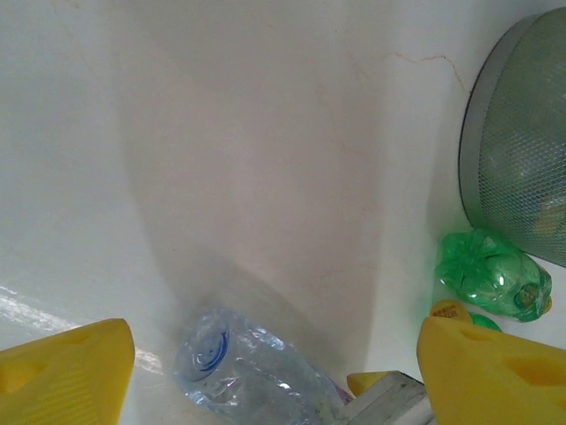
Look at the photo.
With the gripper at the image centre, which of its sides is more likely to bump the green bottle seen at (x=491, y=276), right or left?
right

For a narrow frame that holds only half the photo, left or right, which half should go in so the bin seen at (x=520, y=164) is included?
right

